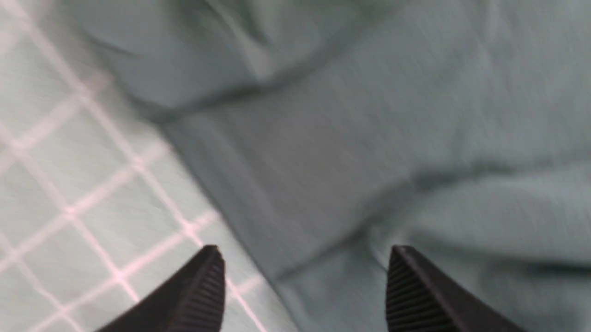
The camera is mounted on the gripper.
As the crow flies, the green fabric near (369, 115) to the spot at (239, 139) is 6.0 centimeters.
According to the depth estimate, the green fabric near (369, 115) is 18.0 centimeters from the camera.
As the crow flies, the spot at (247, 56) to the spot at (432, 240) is 11.8 centimeters.
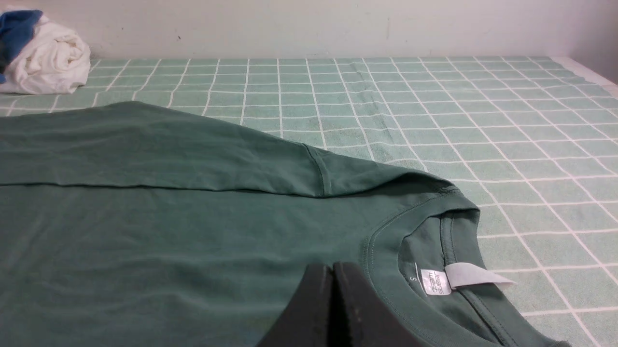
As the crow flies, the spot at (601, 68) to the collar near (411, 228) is 67.4 centimeters.
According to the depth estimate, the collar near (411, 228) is 36.7 centimeters from the camera.
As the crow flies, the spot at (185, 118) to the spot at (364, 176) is 22.8 centimeters.
